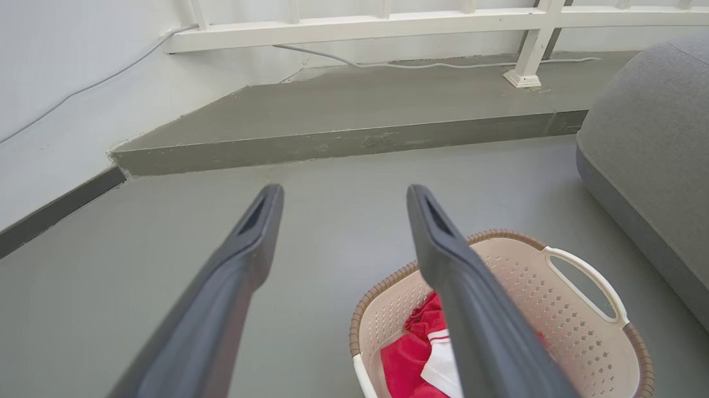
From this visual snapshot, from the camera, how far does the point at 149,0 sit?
53.7 cm

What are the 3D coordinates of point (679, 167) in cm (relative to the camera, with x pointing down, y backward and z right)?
(-4.2, -43.7, 44.8)

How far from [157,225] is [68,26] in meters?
0.384

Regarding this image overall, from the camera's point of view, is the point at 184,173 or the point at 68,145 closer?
the point at 68,145

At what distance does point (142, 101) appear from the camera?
62.5 cm

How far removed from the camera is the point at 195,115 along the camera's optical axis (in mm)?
725

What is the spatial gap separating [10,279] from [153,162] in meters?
0.331

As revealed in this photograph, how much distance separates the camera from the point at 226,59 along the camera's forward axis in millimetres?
739

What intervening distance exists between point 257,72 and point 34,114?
505mm

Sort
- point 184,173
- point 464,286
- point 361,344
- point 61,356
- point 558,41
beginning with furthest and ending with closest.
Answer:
point 558,41, point 184,173, point 61,356, point 361,344, point 464,286

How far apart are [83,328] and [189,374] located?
0.604 metres

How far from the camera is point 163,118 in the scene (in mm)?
684

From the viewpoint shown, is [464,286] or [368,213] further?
[368,213]

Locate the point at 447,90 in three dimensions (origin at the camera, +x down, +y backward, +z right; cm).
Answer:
(-28.7, -81.9, 24.4)

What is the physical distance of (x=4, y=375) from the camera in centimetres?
41.5

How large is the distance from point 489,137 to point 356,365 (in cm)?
64.8

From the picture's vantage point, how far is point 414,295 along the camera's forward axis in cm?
43.7

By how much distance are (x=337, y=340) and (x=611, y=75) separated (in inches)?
40.97

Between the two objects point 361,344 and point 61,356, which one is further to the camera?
point 61,356

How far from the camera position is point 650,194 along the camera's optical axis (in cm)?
48.5

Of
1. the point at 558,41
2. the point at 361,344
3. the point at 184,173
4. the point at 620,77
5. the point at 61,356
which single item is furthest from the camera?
the point at 558,41

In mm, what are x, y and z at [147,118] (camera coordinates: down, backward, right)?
(-182, -653, -464)

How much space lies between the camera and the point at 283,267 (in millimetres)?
551
